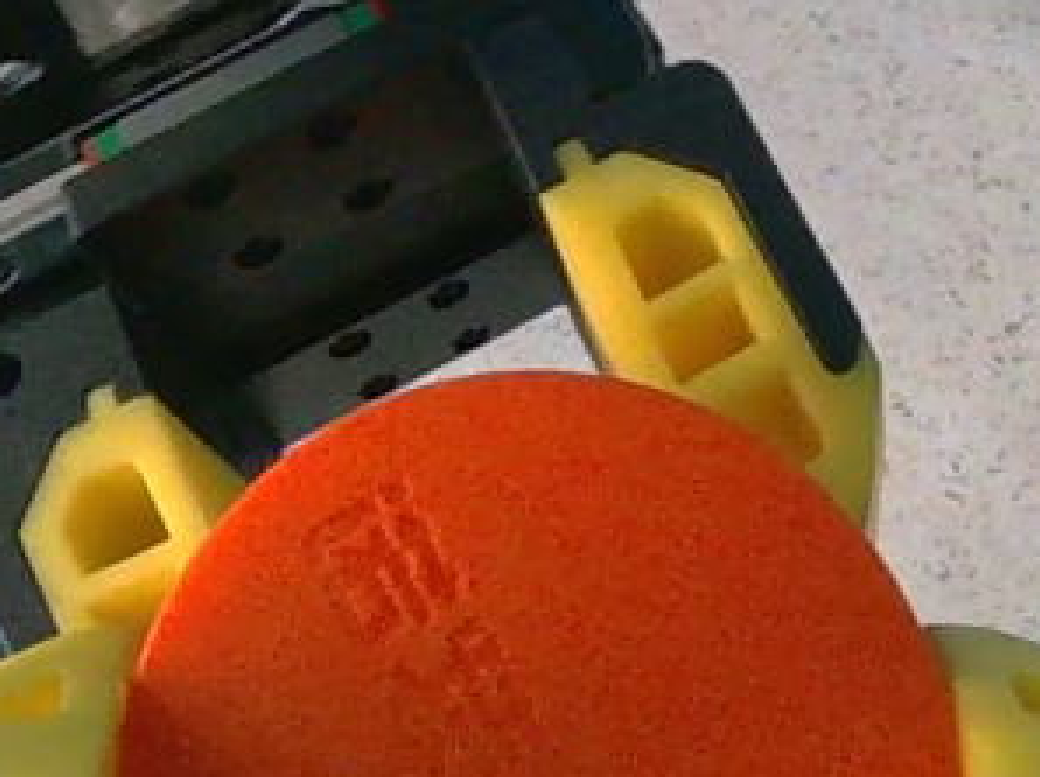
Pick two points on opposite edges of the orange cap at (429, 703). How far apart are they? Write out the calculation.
Real span ~ 4.5 cm
Edges: (127, 703), (950, 703)
Span in pixels = 950 - 127 = 823 px
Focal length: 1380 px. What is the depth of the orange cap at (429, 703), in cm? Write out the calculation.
Distance = focal length * real span / span in pixels = 1380 * 4.5 / 823 = 7.5 cm
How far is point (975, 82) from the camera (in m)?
0.439
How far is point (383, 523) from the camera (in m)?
0.079
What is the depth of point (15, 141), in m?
0.137
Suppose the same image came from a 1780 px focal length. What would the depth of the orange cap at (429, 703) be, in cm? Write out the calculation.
Distance = focal length * real span / span in pixels = 1780 * 4.5 / 823 = 9.7 cm
